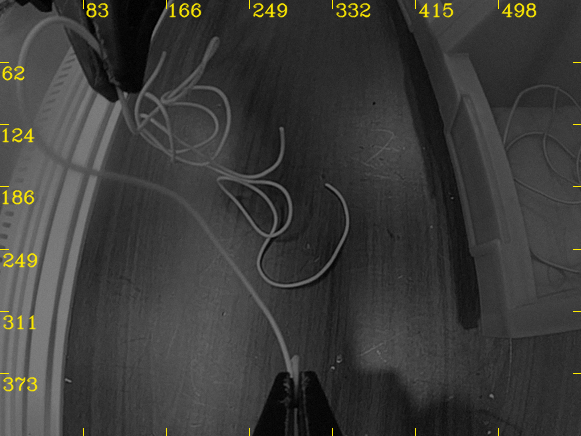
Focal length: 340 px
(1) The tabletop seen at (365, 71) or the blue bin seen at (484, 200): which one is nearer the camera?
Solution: the blue bin
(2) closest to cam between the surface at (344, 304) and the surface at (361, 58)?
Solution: the surface at (344, 304)
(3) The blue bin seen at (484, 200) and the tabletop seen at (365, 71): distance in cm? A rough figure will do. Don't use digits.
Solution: thirteen centimetres
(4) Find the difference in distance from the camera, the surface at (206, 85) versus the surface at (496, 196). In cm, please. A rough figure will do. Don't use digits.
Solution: eleven centimetres
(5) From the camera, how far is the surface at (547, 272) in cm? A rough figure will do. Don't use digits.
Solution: sixteen centimetres
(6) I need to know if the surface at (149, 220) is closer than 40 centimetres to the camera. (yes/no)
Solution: yes
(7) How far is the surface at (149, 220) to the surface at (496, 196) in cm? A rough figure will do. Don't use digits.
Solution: twenty centimetres
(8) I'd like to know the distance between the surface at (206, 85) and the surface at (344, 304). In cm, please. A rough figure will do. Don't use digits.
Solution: eighteen centimetres
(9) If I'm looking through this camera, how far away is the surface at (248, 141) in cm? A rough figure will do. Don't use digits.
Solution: twenty-two centimetres
